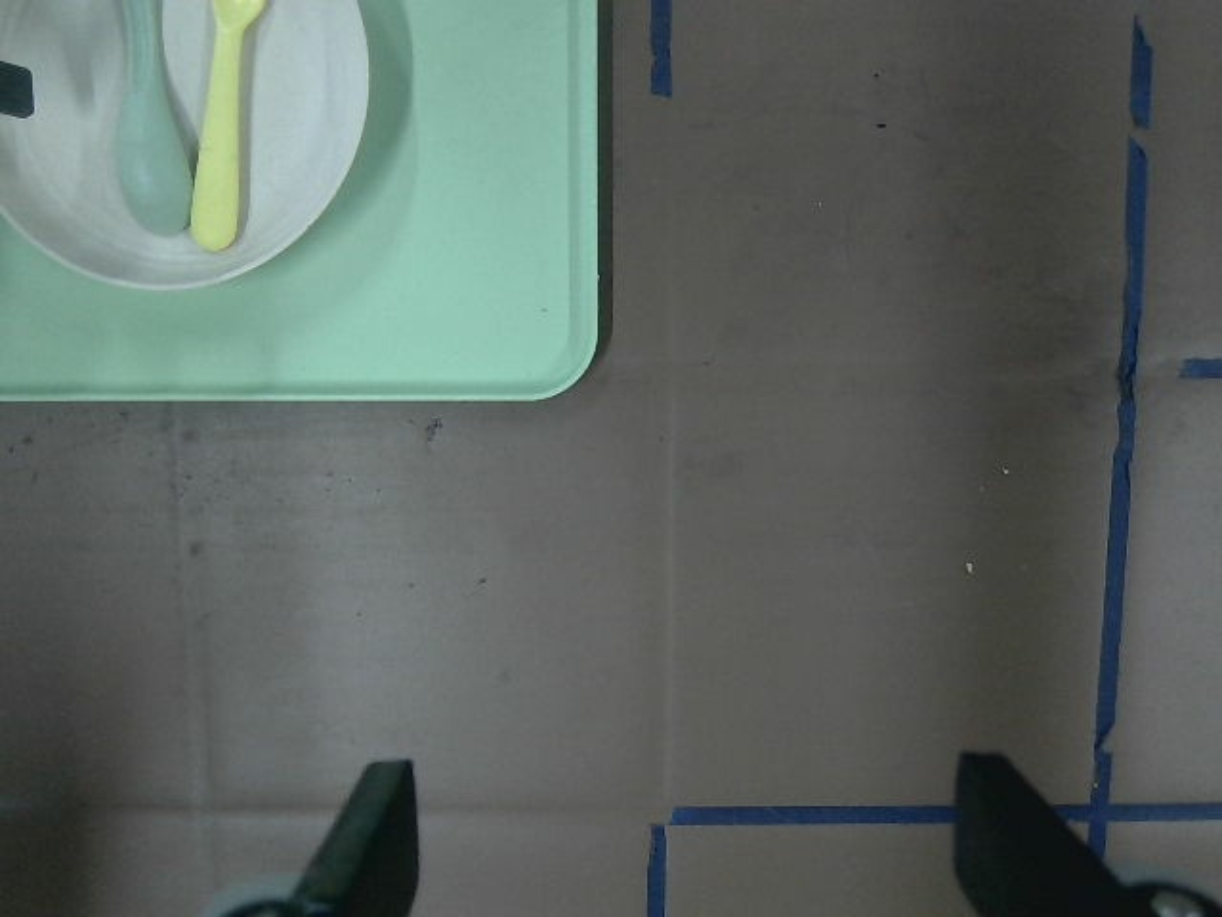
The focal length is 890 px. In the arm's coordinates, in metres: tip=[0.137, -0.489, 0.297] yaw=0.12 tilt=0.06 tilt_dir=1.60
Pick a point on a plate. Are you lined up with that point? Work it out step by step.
Plate: at (308, 52)
Going straight down, the gripper lands at: (641, 550)
Error right in the image ≈ -0.155 m
Error up in the image ≈ 0.244 m
Image right, in the arm's axes = (cos(yaw), sin(yaw)) = (cos(0.12), sin(0.12)) = (0.993, 0.120)
Image up, in the arm's axes = (-sin(yaw), cos(yaw)) = (-0.120, 0.993)
Move = error right × image right + error up × image up = -0.155 × (0.993, 0.120) + 0.244 × (-0.120, 0.993) = (-0.183, 0.224) m
Goal = tip + move = (0.137, -0.489) + (-0.183, 0.224) = (-0.046, -0.265) m
Length of the move = √((-0.183)² + 0.224²) = 0.289 m
Lined up (within 0.02 m)? 0.289 ≥ 0.02, so no
